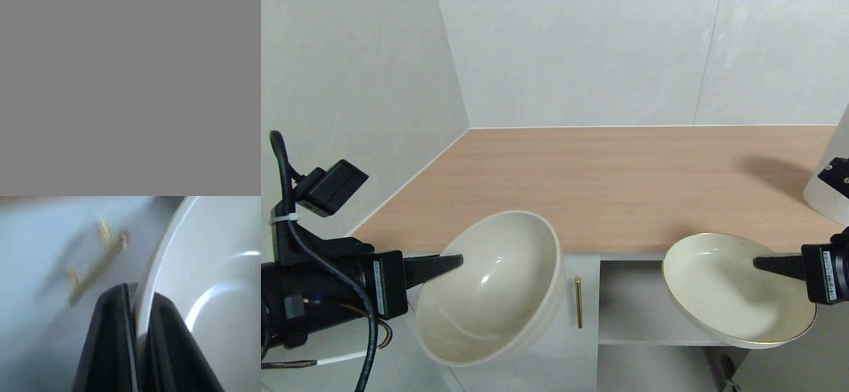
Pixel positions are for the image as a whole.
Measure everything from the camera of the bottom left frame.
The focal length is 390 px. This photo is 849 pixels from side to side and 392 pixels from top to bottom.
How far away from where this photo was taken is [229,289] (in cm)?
16.5

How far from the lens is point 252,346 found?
167mm

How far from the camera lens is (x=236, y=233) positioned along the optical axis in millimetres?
151

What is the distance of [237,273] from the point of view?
6.47 inches

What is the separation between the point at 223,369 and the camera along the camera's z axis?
6.46 inches

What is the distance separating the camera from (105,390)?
0.262ft

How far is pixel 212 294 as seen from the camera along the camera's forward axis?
162mm

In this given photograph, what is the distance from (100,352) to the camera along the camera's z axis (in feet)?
0.29
